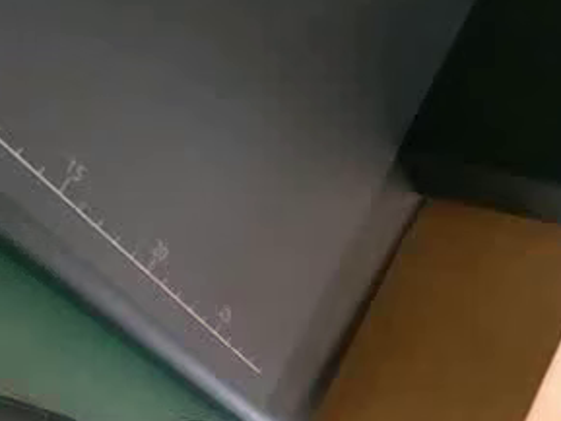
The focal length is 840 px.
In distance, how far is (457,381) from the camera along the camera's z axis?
1.499 ft

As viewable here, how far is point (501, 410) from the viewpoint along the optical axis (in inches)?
17.39

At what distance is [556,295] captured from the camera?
0.469m

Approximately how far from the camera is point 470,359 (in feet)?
1.511

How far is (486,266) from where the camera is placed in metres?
0.486

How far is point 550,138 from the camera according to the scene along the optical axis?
40.7 cm
